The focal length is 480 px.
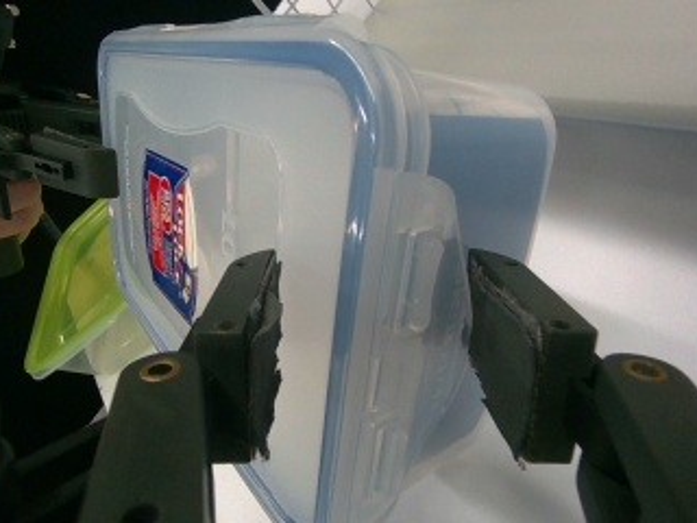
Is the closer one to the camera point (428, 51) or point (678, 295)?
point (678, 295)

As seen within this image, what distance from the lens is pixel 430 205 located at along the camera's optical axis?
0.085 m

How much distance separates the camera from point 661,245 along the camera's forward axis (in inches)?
6.50

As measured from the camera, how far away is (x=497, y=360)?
0.087 meters

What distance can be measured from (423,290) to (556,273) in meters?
0.113

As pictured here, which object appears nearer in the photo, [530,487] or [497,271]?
[497,271]

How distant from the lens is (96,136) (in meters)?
0.261

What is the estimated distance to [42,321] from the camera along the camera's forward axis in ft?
1.092

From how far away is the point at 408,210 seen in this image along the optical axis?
0.083 m

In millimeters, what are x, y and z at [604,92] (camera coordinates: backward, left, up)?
(-191, -102, 67)

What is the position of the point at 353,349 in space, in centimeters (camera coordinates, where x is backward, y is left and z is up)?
(-8.5, -0.1, -1.6)

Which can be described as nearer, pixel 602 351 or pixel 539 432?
pixel 539 432

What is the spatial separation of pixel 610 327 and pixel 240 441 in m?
0.137

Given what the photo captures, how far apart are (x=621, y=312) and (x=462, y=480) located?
0.258ft

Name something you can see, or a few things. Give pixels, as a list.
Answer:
- container (242, 131)

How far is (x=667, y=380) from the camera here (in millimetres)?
66

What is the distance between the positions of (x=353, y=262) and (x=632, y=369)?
45 mm

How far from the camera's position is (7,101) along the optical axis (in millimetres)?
245
